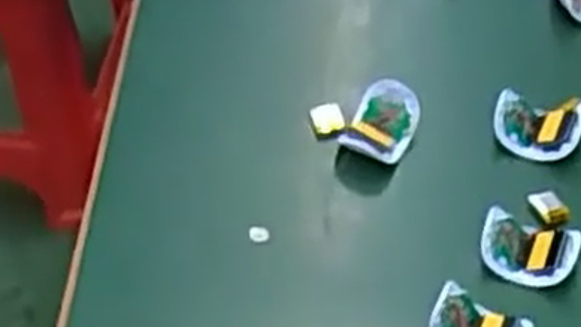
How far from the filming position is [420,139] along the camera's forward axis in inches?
22.06

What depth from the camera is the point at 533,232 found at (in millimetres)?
511

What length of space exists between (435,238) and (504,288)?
39 mm

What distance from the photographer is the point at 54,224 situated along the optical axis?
1.398 m

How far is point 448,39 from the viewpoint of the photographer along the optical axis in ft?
2.004

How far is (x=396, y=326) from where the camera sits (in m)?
0.479

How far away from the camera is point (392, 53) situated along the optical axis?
0.604 m

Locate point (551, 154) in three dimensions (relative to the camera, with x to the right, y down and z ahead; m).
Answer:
(0.127, -0.004, 0.542)

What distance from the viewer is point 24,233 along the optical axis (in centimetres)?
142.3

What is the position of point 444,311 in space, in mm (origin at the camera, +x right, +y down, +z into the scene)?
(66, 64, 473)

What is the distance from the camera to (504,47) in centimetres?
60.3

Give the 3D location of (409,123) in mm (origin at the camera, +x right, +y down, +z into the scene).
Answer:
(59, -20, 551)

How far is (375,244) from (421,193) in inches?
1.53

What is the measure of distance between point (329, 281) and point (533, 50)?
0.619 feet

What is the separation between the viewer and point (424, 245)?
1.678ft

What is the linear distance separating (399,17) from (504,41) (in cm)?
6.0
